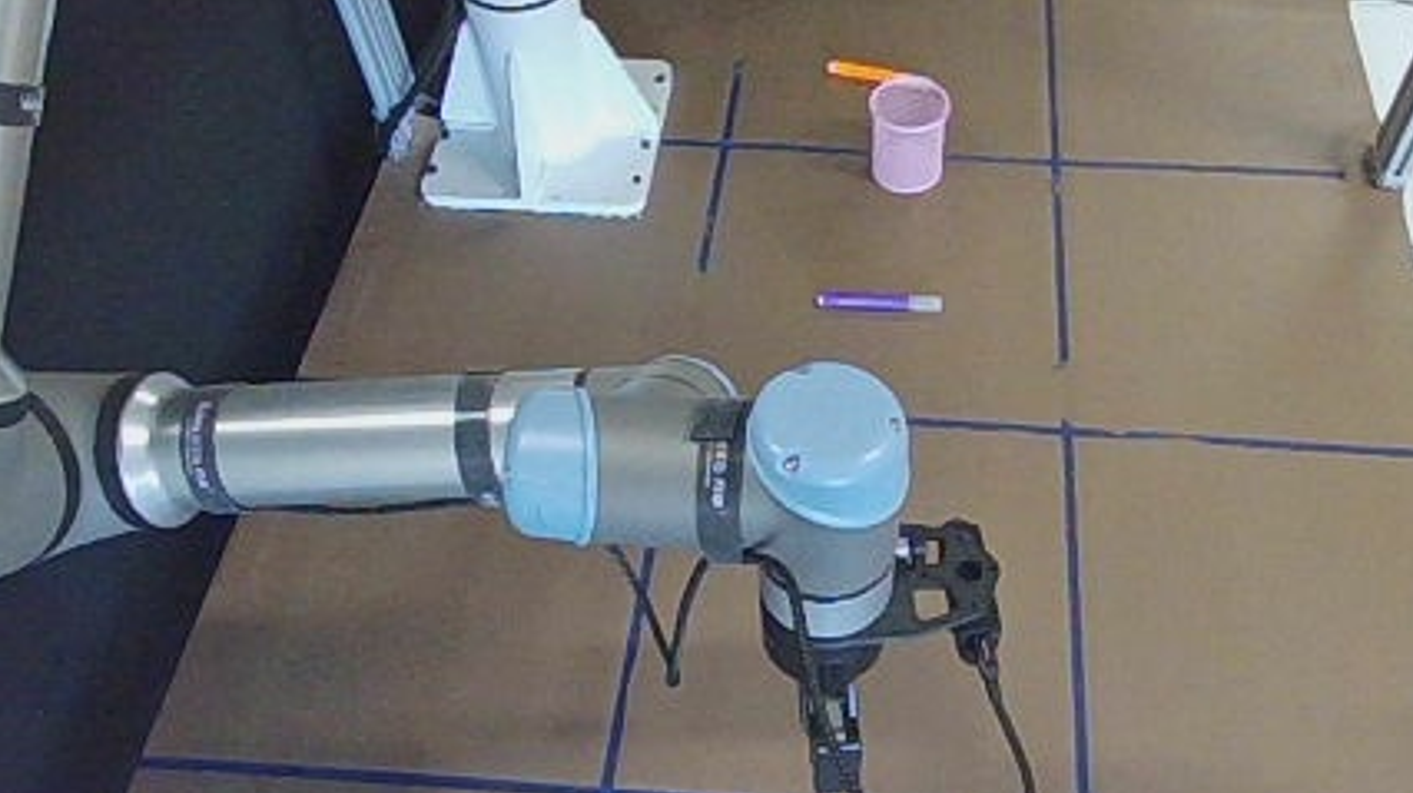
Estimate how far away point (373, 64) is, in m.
1.388
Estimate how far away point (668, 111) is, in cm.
150.2
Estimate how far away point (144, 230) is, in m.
1.128
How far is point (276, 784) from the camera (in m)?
1.030
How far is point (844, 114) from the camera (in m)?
1.511
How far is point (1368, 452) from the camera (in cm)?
122.2
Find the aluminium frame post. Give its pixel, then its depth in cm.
(1391, 160), 141.0 cm
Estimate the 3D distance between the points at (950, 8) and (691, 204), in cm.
49.2
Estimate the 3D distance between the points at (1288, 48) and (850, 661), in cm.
124.6
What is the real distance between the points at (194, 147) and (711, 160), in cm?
54.7
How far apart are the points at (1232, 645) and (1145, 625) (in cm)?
7.7
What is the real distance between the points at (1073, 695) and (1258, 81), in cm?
90.2
